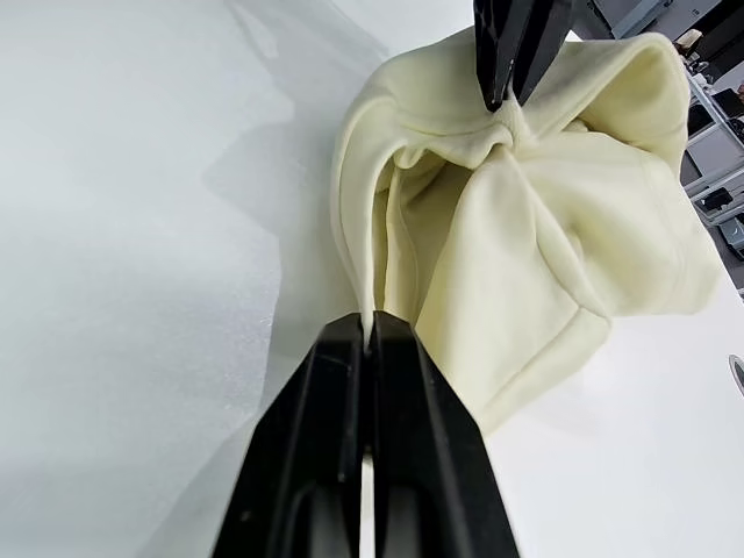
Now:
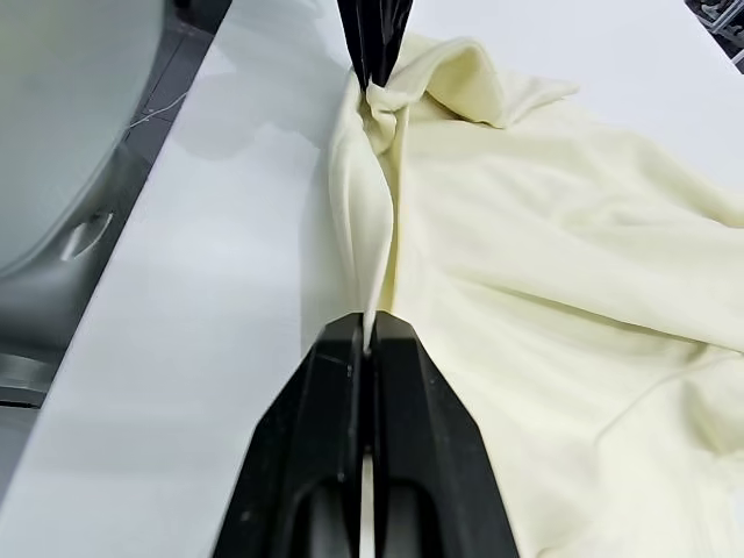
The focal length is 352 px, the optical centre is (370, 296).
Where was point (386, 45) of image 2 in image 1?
moved
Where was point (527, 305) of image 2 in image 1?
hidden
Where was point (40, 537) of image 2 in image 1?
out of view
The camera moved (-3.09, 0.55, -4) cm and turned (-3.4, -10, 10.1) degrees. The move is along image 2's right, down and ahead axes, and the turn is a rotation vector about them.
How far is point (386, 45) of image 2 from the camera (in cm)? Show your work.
In image 1: it moved, so can't triangulate
Estimated depth ≈ 15.9 cm
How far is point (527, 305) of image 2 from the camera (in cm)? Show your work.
In image 1: hidden, so can't triangulate
Estimated depth ≈ 16.6 cm
